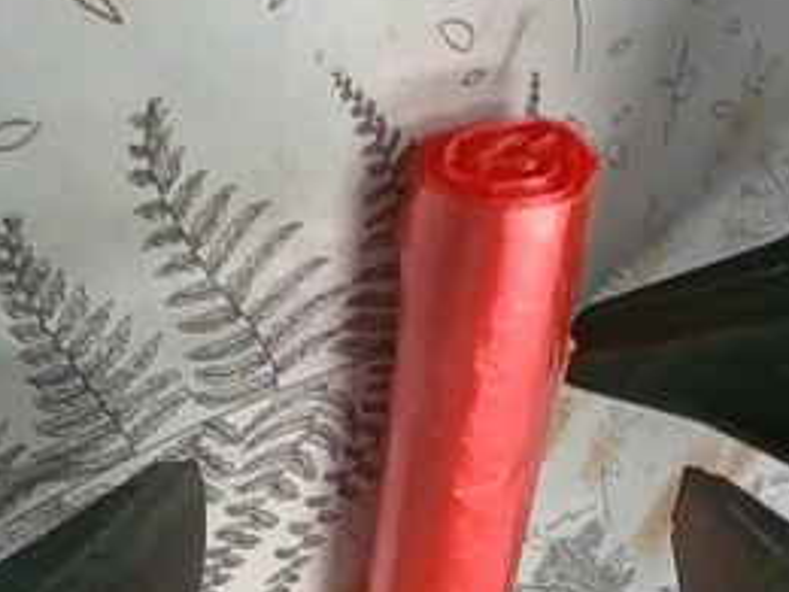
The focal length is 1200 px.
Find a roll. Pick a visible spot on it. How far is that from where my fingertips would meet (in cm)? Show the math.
Where the fingertips would meet: pixel (438, 495), depth: about 14.9 cm
Roll: pixel (496, 189), depth: about 16.2 cm
Forward = object depth - fingertip depth = 16.2 - 14.9 = 1.3 cm
Right of the fingertips: about 0.8 cm
Down from the fingertips: about -4.0 cm
Distance = sqrt(forward^2 + right^2 + down^2) = sqrt(1.3^2 + 0.8^2 + (-4.0)^2) = 4.3 cm
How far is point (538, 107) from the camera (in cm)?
18.9
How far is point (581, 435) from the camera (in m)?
0.274
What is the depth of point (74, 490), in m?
0.154
